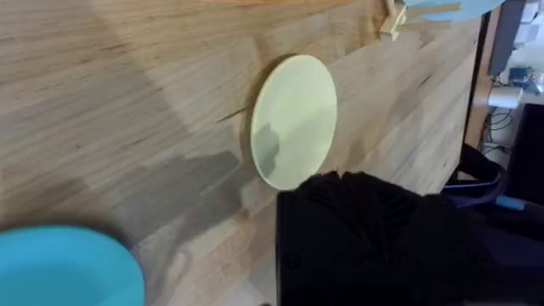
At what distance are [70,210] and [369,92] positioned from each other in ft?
1.047

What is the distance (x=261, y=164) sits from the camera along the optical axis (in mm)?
249

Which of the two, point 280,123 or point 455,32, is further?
point 455,32

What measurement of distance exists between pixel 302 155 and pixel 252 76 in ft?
0.324

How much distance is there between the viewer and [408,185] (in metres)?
0.564

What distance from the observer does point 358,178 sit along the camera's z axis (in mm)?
178

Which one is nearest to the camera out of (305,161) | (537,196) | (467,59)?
(305,161)

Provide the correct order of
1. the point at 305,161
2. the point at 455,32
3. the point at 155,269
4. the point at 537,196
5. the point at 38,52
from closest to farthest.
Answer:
1. the point at 38,52
2. the point at 155,269
3. the point at 305,161
4. the point at 455,32
5. the point at 537,196

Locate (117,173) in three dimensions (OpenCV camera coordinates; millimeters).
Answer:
(-82, 9, 167)

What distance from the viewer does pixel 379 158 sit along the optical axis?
0.435 metres

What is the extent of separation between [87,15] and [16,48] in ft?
0.106

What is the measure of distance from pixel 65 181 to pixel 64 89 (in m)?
0.044

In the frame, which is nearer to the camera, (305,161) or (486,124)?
(305,161)

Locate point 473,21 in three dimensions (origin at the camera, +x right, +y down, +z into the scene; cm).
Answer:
(42.0, -27.8, 63.8)

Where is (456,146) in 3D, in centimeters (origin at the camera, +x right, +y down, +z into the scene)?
(48.6, -2.5, 80.3)

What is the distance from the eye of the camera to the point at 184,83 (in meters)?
0.185

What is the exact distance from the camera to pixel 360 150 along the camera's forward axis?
385mm

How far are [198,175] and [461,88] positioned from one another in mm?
710

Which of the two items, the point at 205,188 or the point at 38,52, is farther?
the point at 205,188

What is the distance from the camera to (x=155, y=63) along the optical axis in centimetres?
17.0

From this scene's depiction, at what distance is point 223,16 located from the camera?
19.5 centimetres

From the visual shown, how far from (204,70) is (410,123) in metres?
0.407

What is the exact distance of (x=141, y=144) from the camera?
0.569ft
